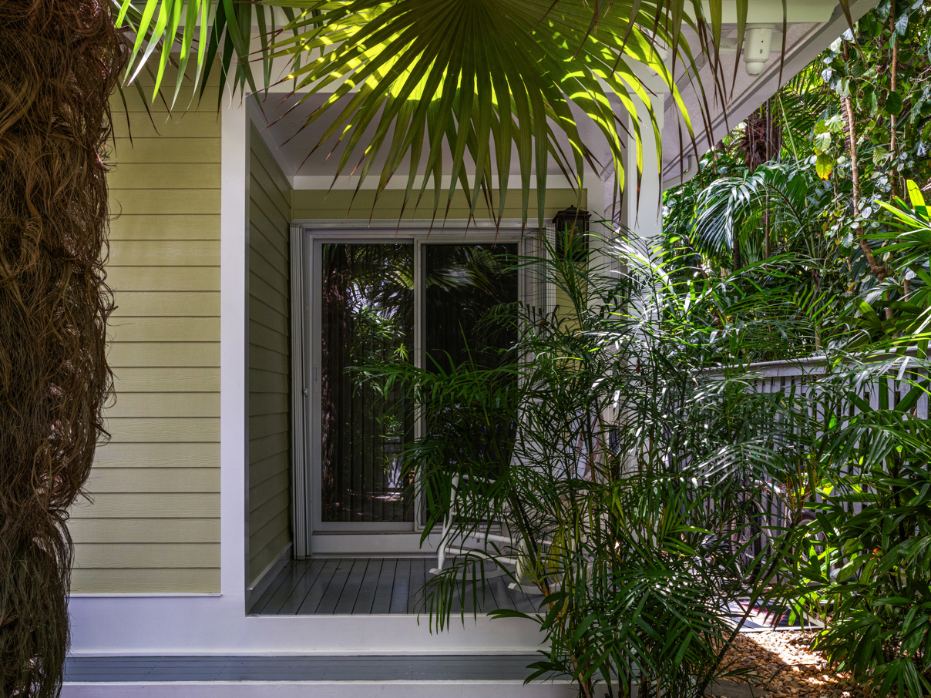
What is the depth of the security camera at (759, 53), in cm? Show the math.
Endpoints: (759, 24), (755, 75)
True size ≈ 19.6 cm
Apparent size = √((759 − 755)² + (75 − 24)²) = 51 px
Focal length ≈ 770 px
Distance = focal length × true size ÷ apparent size = 770 × 19.6 ÷ 51 = 295.9 cm
